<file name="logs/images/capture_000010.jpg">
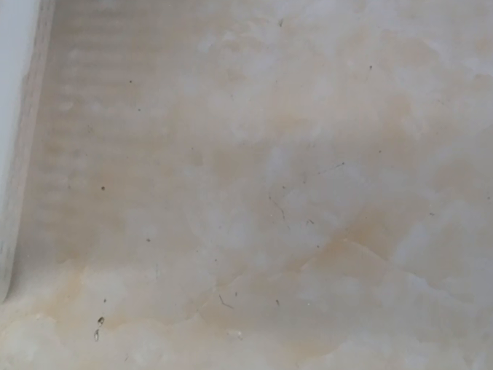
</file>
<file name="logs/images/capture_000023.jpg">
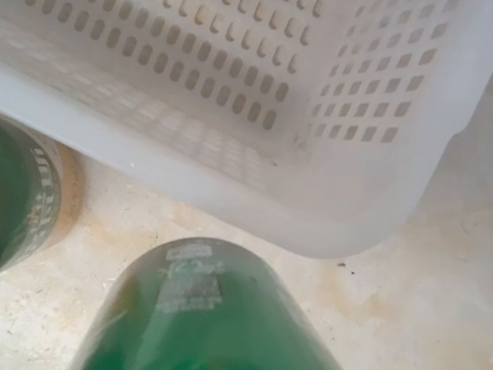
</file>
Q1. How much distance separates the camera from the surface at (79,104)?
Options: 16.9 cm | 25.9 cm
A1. 16.9 cm

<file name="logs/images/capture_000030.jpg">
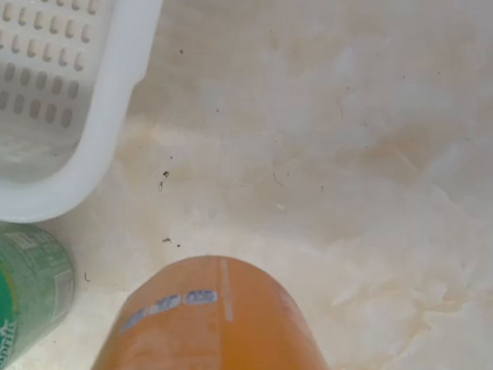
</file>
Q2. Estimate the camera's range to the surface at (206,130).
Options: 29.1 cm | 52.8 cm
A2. 29.1 cm

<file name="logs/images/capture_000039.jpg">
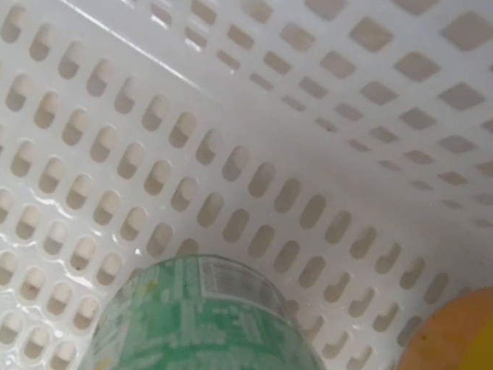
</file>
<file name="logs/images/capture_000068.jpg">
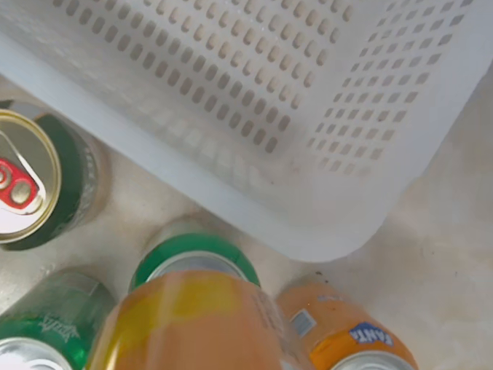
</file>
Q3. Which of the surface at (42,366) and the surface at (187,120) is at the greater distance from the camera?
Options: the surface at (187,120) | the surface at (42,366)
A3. the surface at (187,120)

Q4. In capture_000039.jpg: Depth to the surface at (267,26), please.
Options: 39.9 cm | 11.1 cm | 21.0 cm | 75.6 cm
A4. 11.1 cm

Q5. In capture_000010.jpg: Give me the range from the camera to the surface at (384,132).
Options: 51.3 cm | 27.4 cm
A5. 27.4 cm

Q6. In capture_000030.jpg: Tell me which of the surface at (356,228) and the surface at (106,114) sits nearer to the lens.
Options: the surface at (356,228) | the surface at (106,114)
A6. the surface at (106,114)

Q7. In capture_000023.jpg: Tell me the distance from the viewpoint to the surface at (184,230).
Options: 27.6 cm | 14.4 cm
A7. 27.6 cm

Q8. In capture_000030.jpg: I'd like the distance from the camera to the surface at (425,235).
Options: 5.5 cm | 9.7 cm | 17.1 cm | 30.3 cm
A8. 30.3 cm

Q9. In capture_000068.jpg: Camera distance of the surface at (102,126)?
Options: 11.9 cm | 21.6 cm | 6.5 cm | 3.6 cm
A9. 21.6 cm

